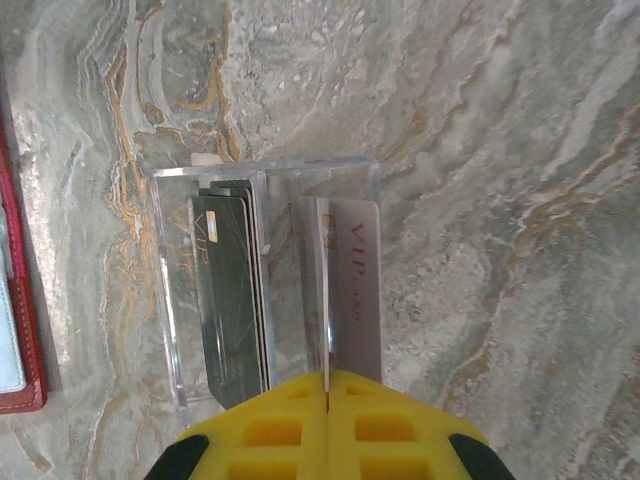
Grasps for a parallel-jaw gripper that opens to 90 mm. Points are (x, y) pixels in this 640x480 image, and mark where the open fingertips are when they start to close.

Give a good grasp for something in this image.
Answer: [[211, 169], [253, 398]]

